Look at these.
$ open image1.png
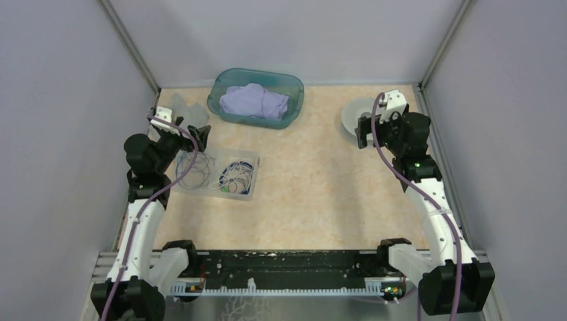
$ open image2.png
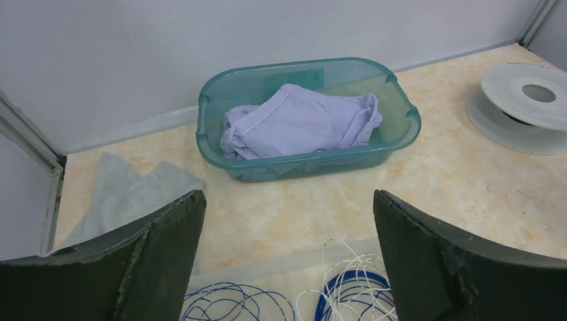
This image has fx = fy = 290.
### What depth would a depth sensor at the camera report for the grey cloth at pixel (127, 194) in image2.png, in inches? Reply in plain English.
By my estimate, the grey cloth at pixel (127, 194) in image2.png is 18.4 inches from the camera.

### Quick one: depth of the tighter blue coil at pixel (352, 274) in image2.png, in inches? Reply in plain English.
The camera sees the tighter blue coil at pixel (352, 274) in image2.png at a depth of 15.4 inches.

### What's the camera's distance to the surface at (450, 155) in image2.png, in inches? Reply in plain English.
The surface at (450, 155) in image2.png appears at a camera distance of 20.7 inches.

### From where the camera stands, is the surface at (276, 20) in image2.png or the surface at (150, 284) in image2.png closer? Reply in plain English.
Measured from the camera, the closer of the surface at (276, 20) in image2.png and the surface at (150, 284) in image2.png is the surface at (150, 284) in image2.png.

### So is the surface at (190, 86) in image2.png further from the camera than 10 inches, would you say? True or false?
True

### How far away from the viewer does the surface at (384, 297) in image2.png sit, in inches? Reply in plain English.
Relative to the camera, the surface at (384, 297) in image2.png sits at a depth of 14.6 inches.

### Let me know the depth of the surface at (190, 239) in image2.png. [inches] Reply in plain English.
The estimated depth of the surface at (190, 239) in image2.png from the camera is 5.0 inches.

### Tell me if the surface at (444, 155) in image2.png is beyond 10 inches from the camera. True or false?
True

